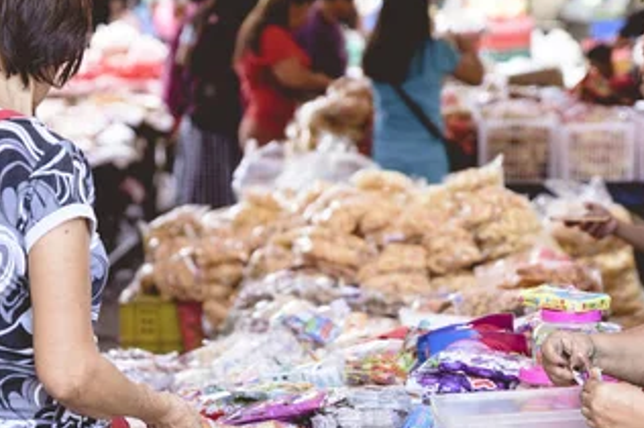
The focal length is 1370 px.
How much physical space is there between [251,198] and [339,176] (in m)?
0.77

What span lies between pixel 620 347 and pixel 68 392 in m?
1.35

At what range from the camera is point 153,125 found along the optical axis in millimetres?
11627

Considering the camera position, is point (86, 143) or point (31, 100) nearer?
point (31, 100)

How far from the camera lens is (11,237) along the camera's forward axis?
92.7 inches

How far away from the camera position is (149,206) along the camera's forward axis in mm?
11522

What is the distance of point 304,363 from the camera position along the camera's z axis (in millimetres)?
4029

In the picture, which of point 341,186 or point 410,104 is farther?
point 410,104

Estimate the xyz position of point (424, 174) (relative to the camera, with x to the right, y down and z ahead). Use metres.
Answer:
(0.57, -0.22, 7.64)

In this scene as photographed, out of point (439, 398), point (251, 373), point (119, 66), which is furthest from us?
point (119, 66)

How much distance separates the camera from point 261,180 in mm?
7586

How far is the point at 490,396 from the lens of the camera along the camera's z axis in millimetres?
3042

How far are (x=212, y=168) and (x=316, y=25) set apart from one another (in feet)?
4.01

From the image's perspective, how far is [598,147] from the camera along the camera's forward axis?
7599 mm

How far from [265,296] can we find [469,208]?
0.96 metres

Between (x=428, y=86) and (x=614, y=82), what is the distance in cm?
273

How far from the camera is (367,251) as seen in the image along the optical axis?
226 inches

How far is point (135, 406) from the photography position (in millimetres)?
2481

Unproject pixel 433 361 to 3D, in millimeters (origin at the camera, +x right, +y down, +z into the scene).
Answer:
(286, 381, 3525)

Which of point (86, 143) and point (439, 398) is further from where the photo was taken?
point (86, 143)

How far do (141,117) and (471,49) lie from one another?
320 cm

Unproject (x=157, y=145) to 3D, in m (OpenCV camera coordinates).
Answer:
(-1.45, -0.60, 12.19)

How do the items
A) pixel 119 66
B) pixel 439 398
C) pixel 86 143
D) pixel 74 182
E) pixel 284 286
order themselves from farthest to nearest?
pixel 119 66 → pixel 86 143 → pixel 284 286 → pixel 439 398 → pixel 74 182
